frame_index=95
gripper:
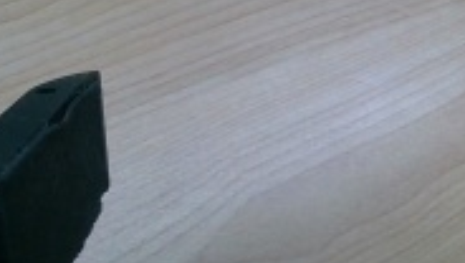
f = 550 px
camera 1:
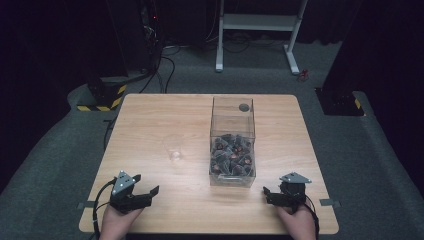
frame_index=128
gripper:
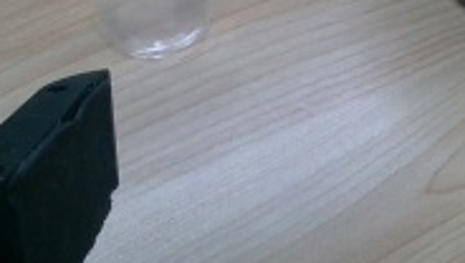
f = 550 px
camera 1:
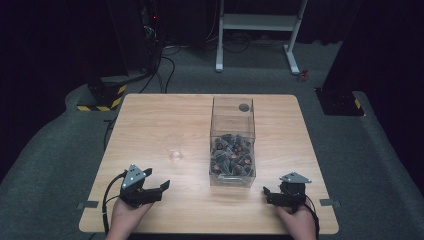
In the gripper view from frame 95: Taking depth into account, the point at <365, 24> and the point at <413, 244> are 3.3 in apart.
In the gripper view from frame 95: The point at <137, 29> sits 7.7 in from the camera.
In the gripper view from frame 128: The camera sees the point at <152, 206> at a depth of 7.5 in.
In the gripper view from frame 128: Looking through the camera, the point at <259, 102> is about 8.6 in away.
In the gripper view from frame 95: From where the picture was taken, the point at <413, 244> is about 6.2 in away.
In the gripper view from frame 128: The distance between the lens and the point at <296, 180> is 7.8 in.
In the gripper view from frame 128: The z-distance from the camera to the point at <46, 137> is 3.0 in.
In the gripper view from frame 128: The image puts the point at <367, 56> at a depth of 9.2 in.
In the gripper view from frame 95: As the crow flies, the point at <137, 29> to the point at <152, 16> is 0.3 in.
